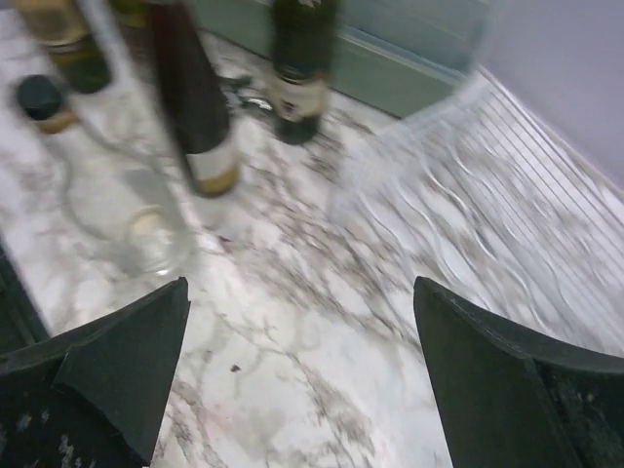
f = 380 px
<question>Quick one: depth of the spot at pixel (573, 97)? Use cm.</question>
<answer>54.8</answer>
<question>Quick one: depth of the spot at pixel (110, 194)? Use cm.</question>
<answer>48.0</answer>
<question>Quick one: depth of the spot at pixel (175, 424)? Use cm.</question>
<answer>38.9</answer>
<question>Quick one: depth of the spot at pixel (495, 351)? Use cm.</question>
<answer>8.0</answer>
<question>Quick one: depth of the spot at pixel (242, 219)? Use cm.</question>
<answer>48.2</answer>
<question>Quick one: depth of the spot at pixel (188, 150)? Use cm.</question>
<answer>38.8</answer>
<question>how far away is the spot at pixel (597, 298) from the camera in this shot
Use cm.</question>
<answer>48.6</answer>
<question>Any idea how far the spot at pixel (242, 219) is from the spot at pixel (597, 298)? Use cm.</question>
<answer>46.6</answer>
